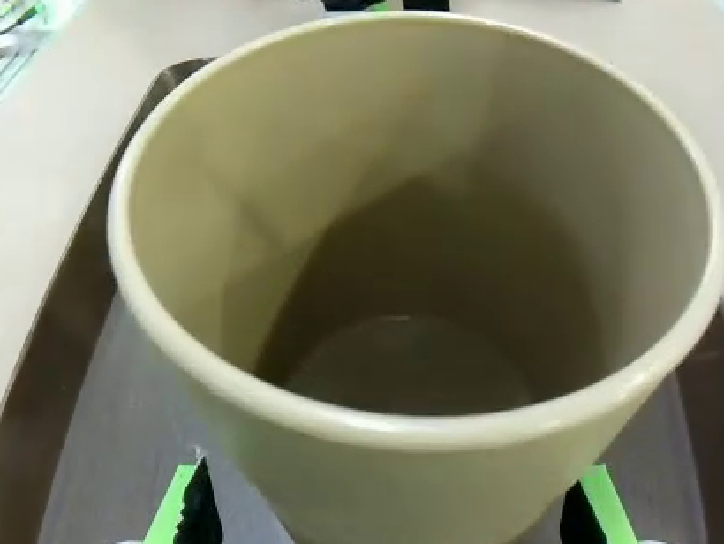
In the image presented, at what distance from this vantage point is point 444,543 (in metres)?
0.086

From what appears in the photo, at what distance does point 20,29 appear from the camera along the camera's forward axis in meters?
0.777

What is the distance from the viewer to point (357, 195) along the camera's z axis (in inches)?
5.45

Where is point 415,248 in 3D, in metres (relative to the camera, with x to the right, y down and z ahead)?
(0.013, -0.006, 0.152)

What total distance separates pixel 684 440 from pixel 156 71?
1.303 feet

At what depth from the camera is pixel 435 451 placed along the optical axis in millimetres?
57

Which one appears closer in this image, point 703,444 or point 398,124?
point 398,124

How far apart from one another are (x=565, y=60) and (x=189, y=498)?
108 mm

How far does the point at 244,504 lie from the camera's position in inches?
8.44

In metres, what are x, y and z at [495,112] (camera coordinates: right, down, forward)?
(0.026, -0.031, 0.119)

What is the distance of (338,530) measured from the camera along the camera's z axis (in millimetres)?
88

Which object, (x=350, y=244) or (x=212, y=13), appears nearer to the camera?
(x=350, y=244)

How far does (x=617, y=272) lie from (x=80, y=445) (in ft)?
0.693

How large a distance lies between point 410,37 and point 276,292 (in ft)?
0.210

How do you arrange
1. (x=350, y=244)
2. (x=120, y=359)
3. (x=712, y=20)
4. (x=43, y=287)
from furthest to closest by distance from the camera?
(x=712, y=20)
(x=43, y=287)
(x=120, y=359)
(x=350, y=244)

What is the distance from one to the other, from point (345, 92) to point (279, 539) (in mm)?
155

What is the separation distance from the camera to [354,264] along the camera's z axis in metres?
0.155

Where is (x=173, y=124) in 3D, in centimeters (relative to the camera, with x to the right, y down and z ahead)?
(-2.9, -2.3, 9.6)

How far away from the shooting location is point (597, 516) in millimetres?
105

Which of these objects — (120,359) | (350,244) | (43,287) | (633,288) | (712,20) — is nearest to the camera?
(633,288)

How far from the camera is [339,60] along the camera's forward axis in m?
0.115

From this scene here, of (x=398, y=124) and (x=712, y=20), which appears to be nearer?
(x=398, y=124)

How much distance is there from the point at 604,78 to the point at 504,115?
24mm
